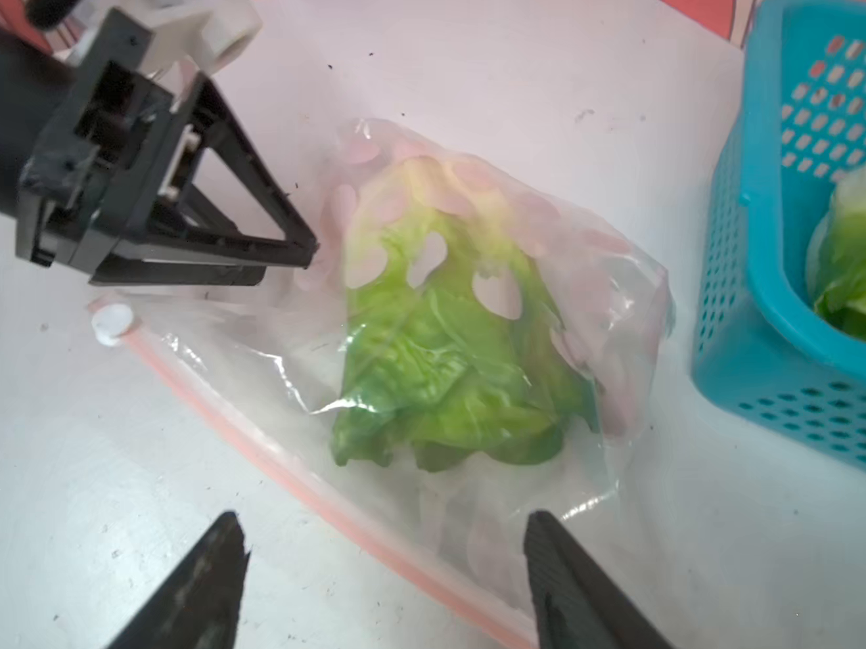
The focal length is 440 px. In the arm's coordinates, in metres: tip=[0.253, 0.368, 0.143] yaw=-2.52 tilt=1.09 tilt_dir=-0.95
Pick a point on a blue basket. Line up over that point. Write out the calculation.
Blue basket: at (861, 79)
Spot straight below the gripper: (379, 583)
Offset right in the image ≈ 0.310 m
Offset up in the image ≈ 0.259 m
Image right, in the arm's axes = (cos(yaw), sin(yaw)) = (cos(-2.52), sin(-2.52)) = (-0.813, -0.582)
Image up, in the arm's axes = (-sin(yaw), cos(yaw)) = (0.582, -0.813)
Move = offset right × image right + offset up × image up = 0.310 × (-0.813, -0.582) + 0.259 × (0.582, -0.813) = (-0.101, -0.391) m
Target = tip + move = (0.253, 0.368) + (-0.101, -0.391) = (0.152, -0.023) m
Length of the move = √((-0.101)² + (-0.391)²) = 0.404 m
Lined up already (within 0.02 m)? 0.404 ≥ 0.02, so no
